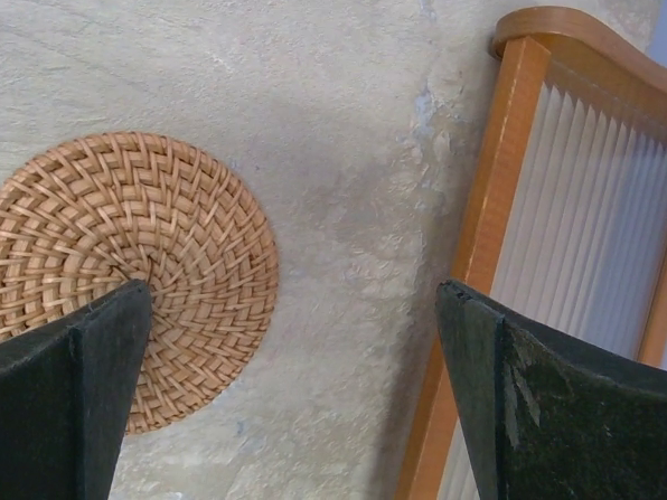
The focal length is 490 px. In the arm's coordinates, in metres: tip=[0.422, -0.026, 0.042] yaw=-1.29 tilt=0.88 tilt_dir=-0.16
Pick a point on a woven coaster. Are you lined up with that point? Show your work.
Woven coaster: pixel (122, 208)
Going straight down, the gripper lands at: (253, 271)
Offset right in the picture ≈ -0.044 m
Offset up in the picture ≈ 0.024 m
Picture right, in the arm's axes = (cos(yaw), sin(yaw)) = (cos(-1.29), sin(-1.29)) = (0.277, -0.961)
Picture up, in the arm's axes = (-sin(yaw), cos(yaw)) = (0.961, 0.277)
Move = offset right · picture right + offset up · picture up = -0.044 · (0.277, -0.961) + 0.024 · (0.961, 0.277) = (0.011, 0.049) m
Target = tip + move = (0.422, -0.026) + (0.011, 0.049) = (0.433, 0.023) m
Length of the move = √(0.011² + 0.049²) = 0.050 m
Lined up (within 0.02 m)? 0.050 ≥ 0.02, so no
